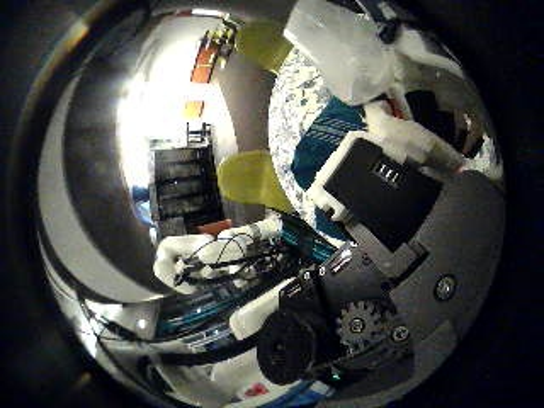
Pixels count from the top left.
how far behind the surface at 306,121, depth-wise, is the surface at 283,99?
0.064 m
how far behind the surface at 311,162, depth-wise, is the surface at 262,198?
0.925 m
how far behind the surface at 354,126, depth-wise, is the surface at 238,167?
0.837 m
